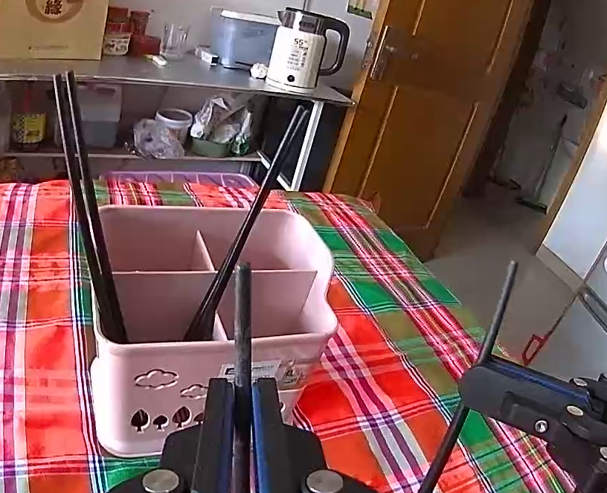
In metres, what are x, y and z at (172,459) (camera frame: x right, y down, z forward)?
(-0.026, 0.044, 0.085)

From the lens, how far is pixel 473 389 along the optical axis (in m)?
0.165

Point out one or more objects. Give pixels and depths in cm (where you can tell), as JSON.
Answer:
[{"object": "wooden door", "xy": [451, 13], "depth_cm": 138.2}, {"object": "pink divided utensil caddy", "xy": [214, 347], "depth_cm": 24.4}, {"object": "kettle", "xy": [306, 49], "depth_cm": 120.3}, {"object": "single black chopstick", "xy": [242, 317]}]

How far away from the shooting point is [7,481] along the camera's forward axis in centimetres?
21.8

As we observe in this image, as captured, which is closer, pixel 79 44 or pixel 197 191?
pixel 197 191

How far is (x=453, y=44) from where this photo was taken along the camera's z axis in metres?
1.471

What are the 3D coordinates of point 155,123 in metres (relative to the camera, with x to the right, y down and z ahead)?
(-0.486, -0.419, 1.443)

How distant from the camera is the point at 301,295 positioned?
1.028ft

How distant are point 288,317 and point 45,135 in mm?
1333

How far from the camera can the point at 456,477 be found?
13.16 inches

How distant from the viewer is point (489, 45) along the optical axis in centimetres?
158.5

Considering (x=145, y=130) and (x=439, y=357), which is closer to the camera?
(x=439, y=357)

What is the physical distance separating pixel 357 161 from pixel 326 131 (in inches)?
6.62

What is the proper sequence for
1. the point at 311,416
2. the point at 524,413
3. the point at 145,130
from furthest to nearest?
the point at 145,130, the point at 311,416, the point at 524,413

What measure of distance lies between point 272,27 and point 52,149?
32.07 inches

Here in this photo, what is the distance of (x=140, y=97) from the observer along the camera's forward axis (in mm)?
1457

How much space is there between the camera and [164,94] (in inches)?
59.51

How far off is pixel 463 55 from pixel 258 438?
5.703 ft
